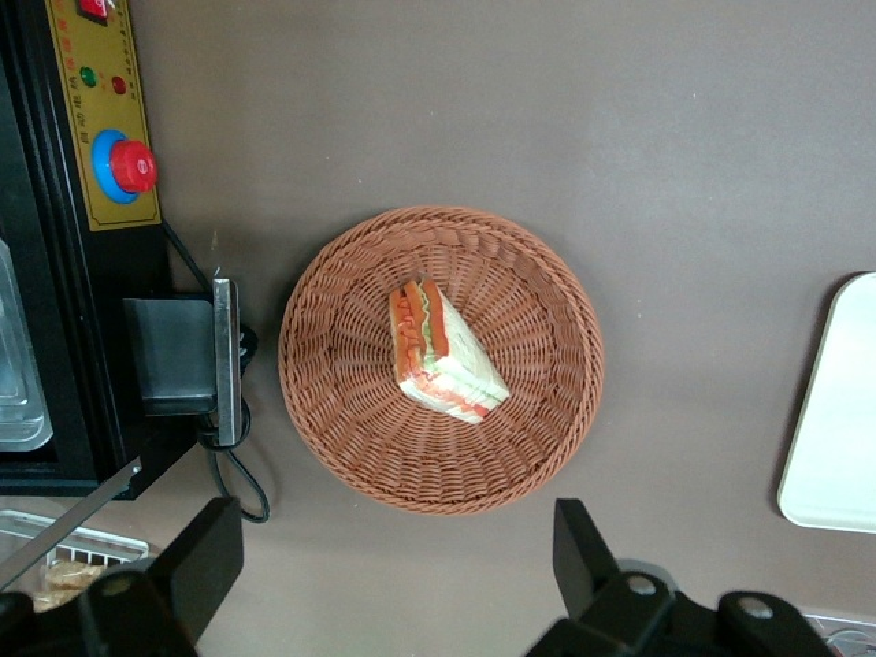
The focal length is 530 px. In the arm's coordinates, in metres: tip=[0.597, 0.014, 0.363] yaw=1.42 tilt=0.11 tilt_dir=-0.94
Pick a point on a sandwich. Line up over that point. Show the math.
Sandwich: pixel (445, 372)
Where the gripper would land: (450, 318)
Error right in the picture: about -0.001 m
Error up in the picture: about -0.032 m
Picture right, in the arm's axes = (cos(yaw), sin(yaw)) = (cos(1.42), sin(1.42)) = (0.150, 0.989)
Picture up, in the arm's axes = (-sin(yaw), cos(yaw)) = (-0.989, 0.150)
Move = error right * picture right + error up * picture up = -0.001 * (0.150, 0.989) + (-0.032) * (-0.989, 0.150) = (0.031, -0.006) m
Target = tip + move = (0.597, 0.014) + (0.031, -0.006) = (0.628, 0.008) m
Length of the move = sqrt(0.031^2 + (-0.006)^2) = 0.032 m
Lined up already (within 0.02 m)? 0.032 >= 0.02, so no
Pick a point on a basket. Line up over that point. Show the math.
Basket: pixel (424, 461)
Where the gripper would land: (450, 318)
Error right in the picture: about -0.031 m
Error up in the picture: about -0.166 m
Picture right, in the arm's axes = (cos(yaw), sin(yaw)) = (cos(1.42), sin(1.42)) = (0.150, 0.989)
Picture up, in the arm's axes = (-sin(yaw), cos(yaw)) = (-0.989, 0.150)
Move = error right * picture right + error up * picture up = -0.031 * (0.150, 0.989) + (-0.166) * (-0.989, 0.150) = (0.160, -0.056) m
Target = tip + move = (0.597, 0.014) + (0.160, -0.056) = (0.757, -0.042) m
Length of the move = sqrt(0.160^2 + (-0.056)^2) = 0.170 m
Lined up already (within 0.02 m)? 0.170 >= 0.02, so no
